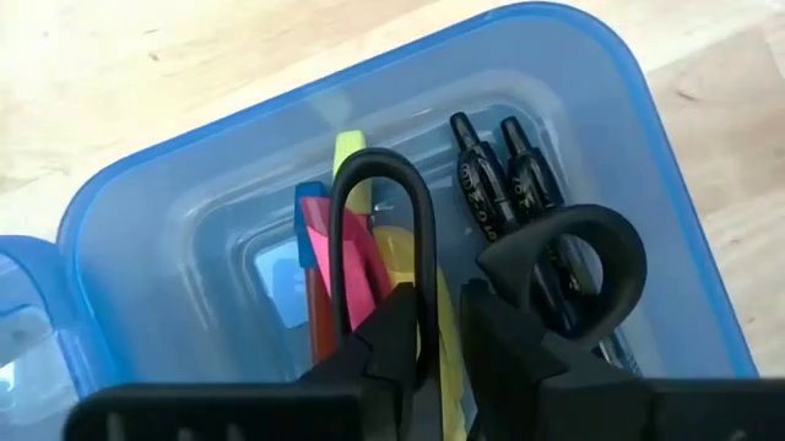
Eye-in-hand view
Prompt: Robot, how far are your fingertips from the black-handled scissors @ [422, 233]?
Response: about 2.2 centimeters

